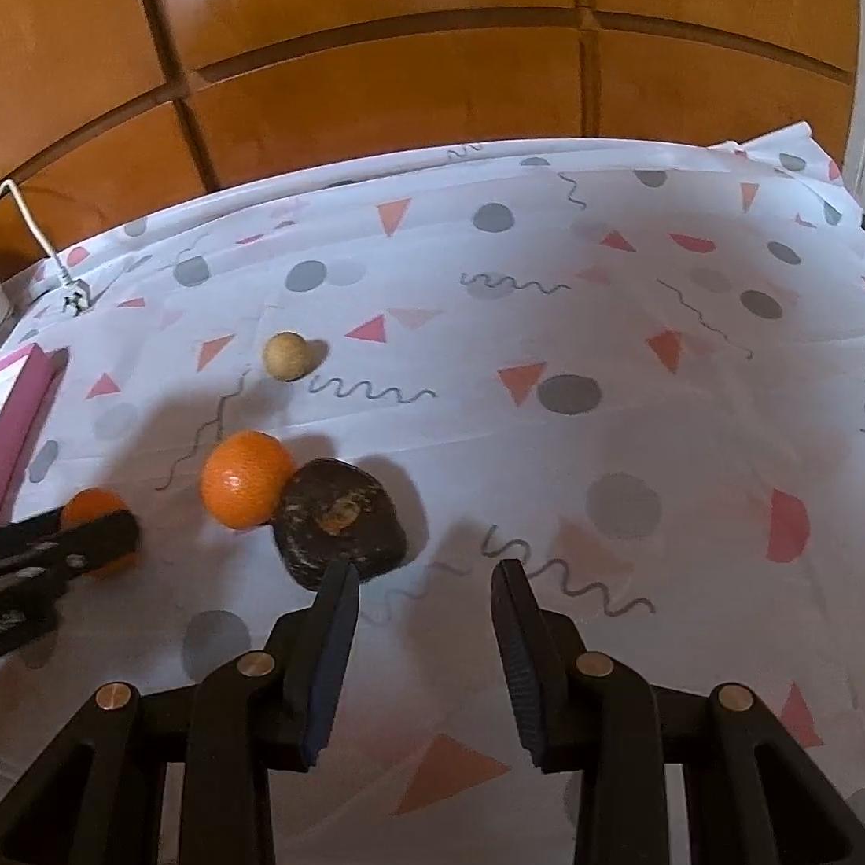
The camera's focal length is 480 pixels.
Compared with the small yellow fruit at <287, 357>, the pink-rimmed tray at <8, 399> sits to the left in the photo.
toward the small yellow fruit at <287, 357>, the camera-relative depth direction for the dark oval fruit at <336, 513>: farther
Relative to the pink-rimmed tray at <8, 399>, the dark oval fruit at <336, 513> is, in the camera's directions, 255 mm to the right, 54 mm down and 72 mm back.
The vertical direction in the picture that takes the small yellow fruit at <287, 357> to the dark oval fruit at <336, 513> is down.
